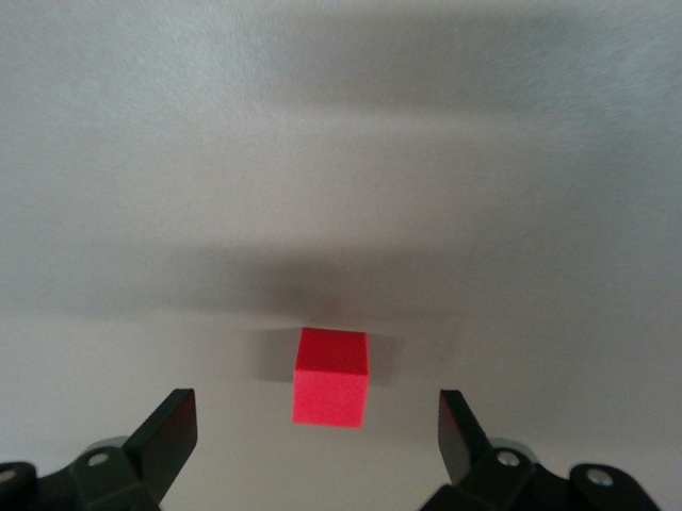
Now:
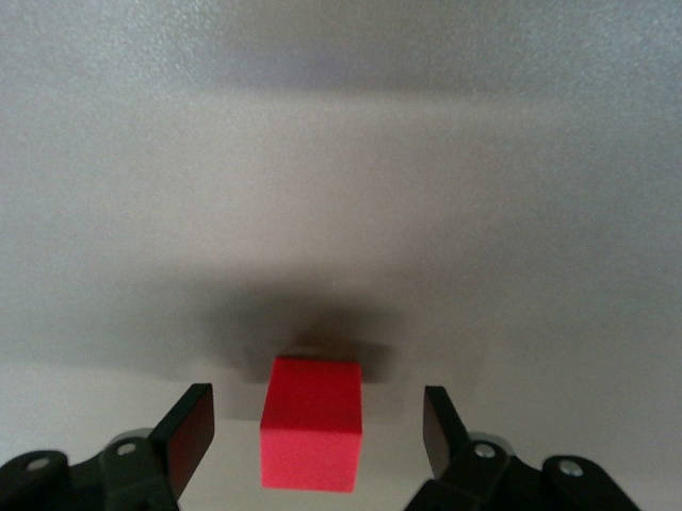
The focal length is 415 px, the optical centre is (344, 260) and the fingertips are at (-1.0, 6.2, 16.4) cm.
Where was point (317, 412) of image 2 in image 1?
[334, 361]
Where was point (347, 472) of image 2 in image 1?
[357, 408]
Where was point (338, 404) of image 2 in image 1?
[348, 357]
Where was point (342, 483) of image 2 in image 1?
[353, 419]
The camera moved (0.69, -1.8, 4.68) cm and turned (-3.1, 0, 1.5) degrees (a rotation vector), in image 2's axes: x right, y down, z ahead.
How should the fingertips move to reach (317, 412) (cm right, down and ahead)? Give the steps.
Same point in image 1: (334, 361)
Lens distortion: small
With the camera's turn undone = (334, 361) rotated by (3.1, 0, -1.5) degrees = (336, 338)
Shift in y = 338 - 412 = -74 px
Pixels from centre = 338 - 260 = 78 px
Depth = (focal length * move down - pixels from centre * move ahead) / shift = (415 * (-1.8) - 78 * 4.68) / (-74) = (-747 - 365.04) / (-74) = -1112.04 / (-74) = 15.0 cm
Right of the camera = (x - centre x) * depth / focal length = (317 - 344) * 15.0 / 415 = -1.0 cm
Down from the camera = (y - centre y) * depth / focal length = (412 - 260) * 15.0 / 415 = 5.5 cm
Offset = (right, down, depth) - fingertips = (-1.0, 5.5, 15.0) - (-1.0, 6.2, 16.4) = (0.0, -0.7, -1.4) cm
Would closing now pinch that exact spot? yes
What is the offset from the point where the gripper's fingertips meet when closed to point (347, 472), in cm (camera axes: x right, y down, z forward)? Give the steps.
Same point in image 1: (357, 408)
Lens distortion: small
With the camera's turn undone = (357, 408) rotated by (3.1, 0, -1.5) degrees = (360, 383)
Shift in y = 383 - 472 = -89 px
Pixels from centre = 383 - 260 = 123 px
Depth = (focal length * move down - pixels from centre * move ahead) / shift = (415 * (-1.8) - 123 * 4.68) / (-89) = (-747 - 575.64) / (-89) = -1322.64 / (-89) = 14.9 cm
Right of the camera = (x - centre x) * depth / focal length = (347 - 344) * 14.9 / 415 = 0.1 cm
Down from the camera = (y - centre y) * depth / focal length = (472 - 260) * 14.9 / 415 = 7.6 cm
Offset = (right, down, depth) - fingertips = (0.1, 7.6, 14.9) - (-1.0, 6.2, 16.4) = (1.1, 1.4, -1.5) cm
Would closing now pinch that exact spot? maybe
